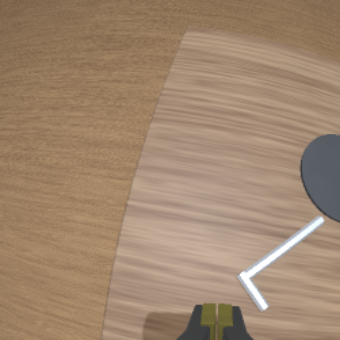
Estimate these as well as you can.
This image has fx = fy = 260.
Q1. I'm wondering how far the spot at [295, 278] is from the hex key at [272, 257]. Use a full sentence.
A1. The hex key at [272, 257] and the spot at [295, 278] sit about 1.1 inches from each other.

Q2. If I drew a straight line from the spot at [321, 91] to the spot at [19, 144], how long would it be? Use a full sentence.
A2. In the real scene, the spot at [321, 91] and the spot at [19, 144] are separated by 54.1 inches, point to point.

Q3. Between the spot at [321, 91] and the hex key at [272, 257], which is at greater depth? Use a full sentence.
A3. When the spot at [321, 91] and the hex key at [272, 257] are compared by camera distance, the farther is the spot at [321, 91].

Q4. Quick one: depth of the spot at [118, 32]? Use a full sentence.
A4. The spot at [118, 32] lies at roughly 59.3 inches from the camera.

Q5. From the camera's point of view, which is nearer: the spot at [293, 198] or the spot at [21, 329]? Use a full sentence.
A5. Weighing the spot at [293, 198] against the spot at [21, 329] for camera distance, the nearer is the spot at [293, 198].

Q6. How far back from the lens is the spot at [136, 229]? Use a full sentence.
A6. Relative to the camera, the spot at [136, 229] sits at a depth of 8.2 inches.

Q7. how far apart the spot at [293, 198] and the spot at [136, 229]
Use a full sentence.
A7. Taking depth into account, the spot at [293, 198] and the spot at [136, 229] are 5.3 inches apart.

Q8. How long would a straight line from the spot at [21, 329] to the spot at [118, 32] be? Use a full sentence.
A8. The segment joining the spot at [21, 329] and the spot at [118, 32] has a length of 65.0 inches.

